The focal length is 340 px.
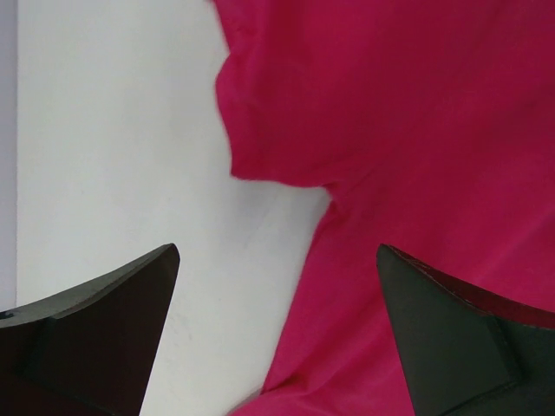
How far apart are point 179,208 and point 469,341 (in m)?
0.235

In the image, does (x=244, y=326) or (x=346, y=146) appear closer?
(x=346, y=146)

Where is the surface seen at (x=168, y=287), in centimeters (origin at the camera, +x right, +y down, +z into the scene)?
(-4.6, 3.0, 13.9)

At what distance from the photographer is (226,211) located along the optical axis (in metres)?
0.253

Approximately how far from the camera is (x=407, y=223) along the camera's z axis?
0.637ft

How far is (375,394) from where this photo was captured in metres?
0.255

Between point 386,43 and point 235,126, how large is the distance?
0.325 feet

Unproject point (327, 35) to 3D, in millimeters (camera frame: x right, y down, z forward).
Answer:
(24, -89, 169)

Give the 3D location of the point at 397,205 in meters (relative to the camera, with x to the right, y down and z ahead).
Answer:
(0.066, -0.004, 0.190)

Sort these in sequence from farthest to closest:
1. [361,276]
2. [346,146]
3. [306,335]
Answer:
[306,335]
[361,276]
[346,146]

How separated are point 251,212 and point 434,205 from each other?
0.395 ft

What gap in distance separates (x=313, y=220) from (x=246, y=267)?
0.074 meters

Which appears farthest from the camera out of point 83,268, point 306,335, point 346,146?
point 83,268

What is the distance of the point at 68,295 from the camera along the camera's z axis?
90 millimetres

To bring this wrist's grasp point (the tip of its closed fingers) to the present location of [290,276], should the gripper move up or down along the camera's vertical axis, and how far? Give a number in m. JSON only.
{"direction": "down", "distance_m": 0.029}

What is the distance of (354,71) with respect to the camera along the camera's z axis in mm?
171

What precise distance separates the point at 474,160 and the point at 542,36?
0.055 metres

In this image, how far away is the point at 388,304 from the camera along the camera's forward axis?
0.445 ft

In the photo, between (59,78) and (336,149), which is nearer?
(336,149)

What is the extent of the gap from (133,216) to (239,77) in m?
0.171

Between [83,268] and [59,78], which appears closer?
[59,78]

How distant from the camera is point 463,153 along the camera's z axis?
166mm

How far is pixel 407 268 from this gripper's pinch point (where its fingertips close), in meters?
0.057

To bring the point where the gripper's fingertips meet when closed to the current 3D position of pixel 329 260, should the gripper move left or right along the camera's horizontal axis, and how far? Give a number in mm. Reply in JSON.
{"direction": "right", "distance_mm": 34}

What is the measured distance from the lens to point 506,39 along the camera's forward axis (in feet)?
0.459

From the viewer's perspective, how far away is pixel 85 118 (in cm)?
28.2

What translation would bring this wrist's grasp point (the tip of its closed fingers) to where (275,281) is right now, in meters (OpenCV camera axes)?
(-0.002, 0.034, 0.109)
